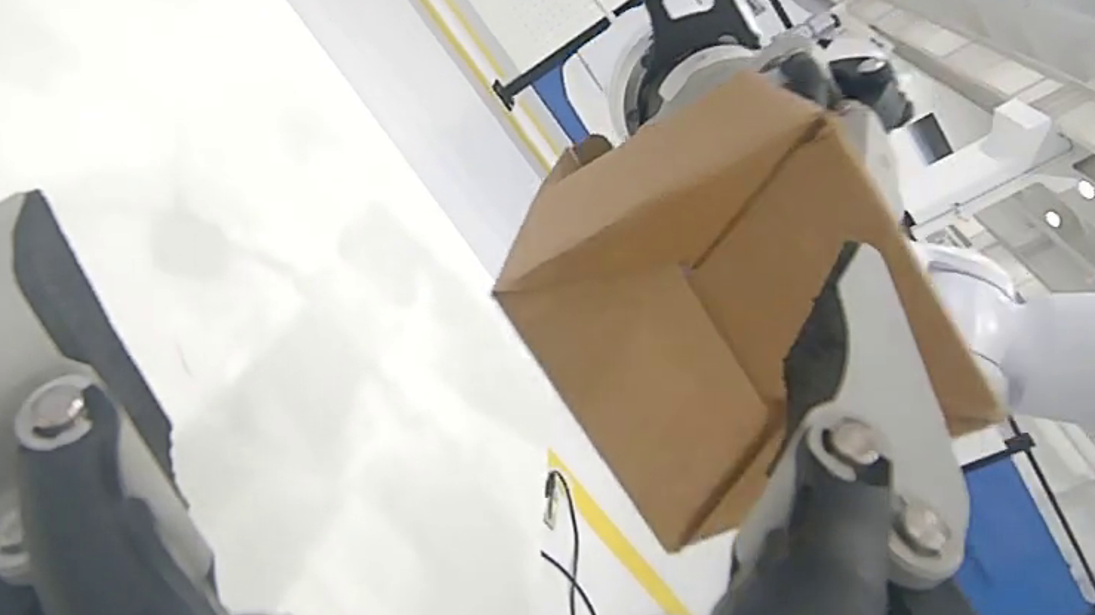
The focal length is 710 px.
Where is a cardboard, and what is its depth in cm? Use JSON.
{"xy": [667, 264], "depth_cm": 15.8}
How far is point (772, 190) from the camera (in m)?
0.145
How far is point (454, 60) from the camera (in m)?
2.998
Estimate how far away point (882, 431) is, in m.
0.086
